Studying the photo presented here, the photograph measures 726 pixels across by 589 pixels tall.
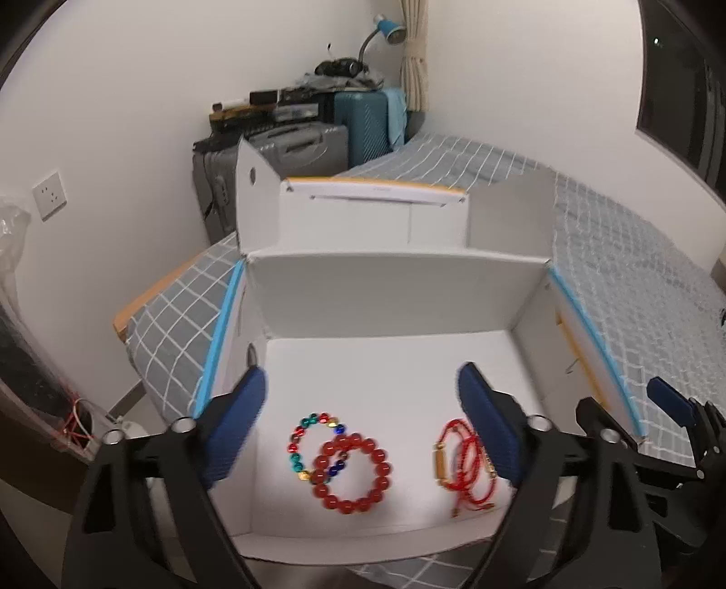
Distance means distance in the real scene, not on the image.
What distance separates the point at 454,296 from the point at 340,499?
237 mm

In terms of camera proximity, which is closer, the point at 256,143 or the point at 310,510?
the point at 310,510

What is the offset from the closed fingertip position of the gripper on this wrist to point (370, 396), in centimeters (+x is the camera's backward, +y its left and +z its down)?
(-14.6, -1.0, 6.8)

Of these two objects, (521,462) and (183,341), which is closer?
(521,462)

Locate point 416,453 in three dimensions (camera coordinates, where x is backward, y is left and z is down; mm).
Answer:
(-234, -53, 148)

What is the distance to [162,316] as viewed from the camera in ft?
1.077

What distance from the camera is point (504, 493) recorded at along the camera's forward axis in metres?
0.197

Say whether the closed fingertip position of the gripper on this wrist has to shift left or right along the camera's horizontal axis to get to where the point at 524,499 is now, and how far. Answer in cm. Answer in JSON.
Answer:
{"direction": "right", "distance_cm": 3.8}

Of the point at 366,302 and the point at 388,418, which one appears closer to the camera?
the point at 388,418

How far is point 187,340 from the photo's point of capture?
297 millimetres

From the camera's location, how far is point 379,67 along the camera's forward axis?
93.6cm

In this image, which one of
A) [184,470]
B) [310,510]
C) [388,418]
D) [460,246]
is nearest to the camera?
[184,470]

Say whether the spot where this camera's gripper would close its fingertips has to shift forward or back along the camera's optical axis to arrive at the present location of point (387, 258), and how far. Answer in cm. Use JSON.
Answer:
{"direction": "forward", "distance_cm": 12.5}

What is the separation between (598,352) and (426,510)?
0.218 m

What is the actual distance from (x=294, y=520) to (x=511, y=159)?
1.242m

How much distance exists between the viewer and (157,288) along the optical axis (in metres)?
0.432

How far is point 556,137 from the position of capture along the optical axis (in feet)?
2.609

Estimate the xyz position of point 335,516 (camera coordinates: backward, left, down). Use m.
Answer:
(-0.188, 0.022, 0.191)

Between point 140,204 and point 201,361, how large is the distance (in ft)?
1.979

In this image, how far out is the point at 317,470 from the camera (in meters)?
0.206

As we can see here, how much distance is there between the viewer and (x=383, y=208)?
462 millimetres

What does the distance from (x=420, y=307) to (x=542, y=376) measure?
0.179 m

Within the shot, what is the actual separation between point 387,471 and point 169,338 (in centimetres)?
30.7

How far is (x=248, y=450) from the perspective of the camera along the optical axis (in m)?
0.207

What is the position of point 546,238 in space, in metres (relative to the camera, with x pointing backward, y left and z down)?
(-0.277, -0.223, -0.072)

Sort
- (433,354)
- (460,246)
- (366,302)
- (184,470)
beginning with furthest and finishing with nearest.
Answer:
(460,246) > (433,354) > (366,302) > (184,470)

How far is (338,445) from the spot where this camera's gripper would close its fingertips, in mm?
136
